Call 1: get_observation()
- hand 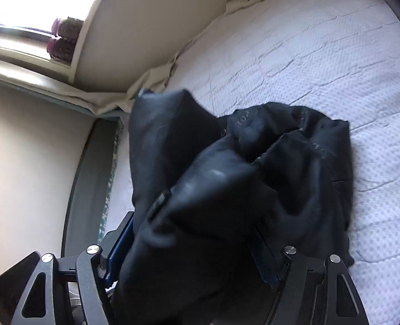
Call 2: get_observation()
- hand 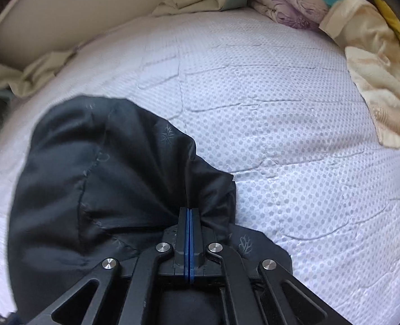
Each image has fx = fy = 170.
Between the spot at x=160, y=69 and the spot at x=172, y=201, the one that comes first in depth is the spot at x=172, y=201.
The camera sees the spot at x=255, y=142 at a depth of 16.1 cm.
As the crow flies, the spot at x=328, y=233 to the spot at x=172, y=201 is 13.5 cm.
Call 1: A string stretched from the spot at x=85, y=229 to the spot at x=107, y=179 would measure 36.0 cm.
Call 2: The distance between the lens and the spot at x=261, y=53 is 22.5 cm.
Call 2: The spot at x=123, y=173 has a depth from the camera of 12.1 cm.
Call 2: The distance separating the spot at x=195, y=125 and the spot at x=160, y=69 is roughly 14.1 cm.
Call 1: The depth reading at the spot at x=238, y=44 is 38.2 cm.
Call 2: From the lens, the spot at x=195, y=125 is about 18.2 cm away.
